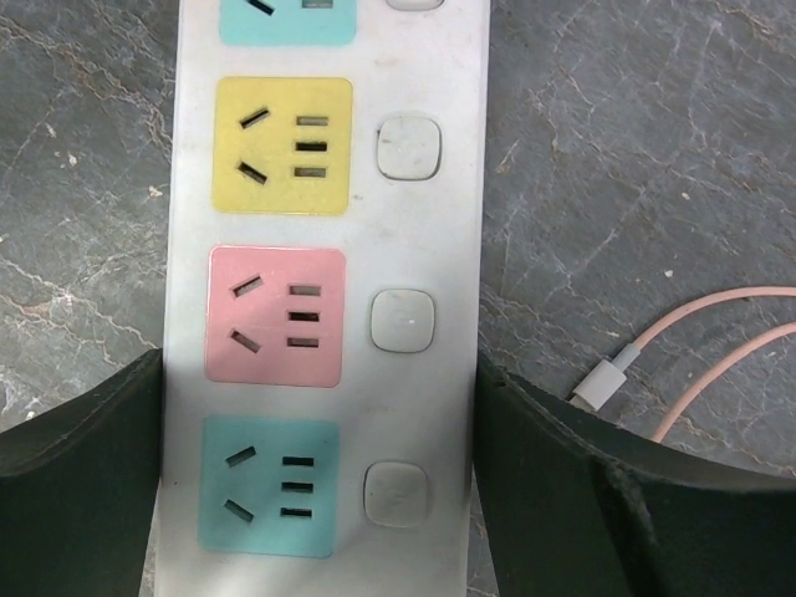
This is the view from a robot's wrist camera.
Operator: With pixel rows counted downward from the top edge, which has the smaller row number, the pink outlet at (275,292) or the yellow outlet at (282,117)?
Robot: the yellow outlet
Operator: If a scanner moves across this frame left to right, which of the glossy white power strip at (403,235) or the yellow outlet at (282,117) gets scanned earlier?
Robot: the yellow outlet
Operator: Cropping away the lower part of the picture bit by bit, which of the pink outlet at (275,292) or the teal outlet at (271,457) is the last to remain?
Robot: the pink outlet
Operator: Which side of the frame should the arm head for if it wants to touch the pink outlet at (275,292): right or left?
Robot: left
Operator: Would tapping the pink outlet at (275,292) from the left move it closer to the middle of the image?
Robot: yes
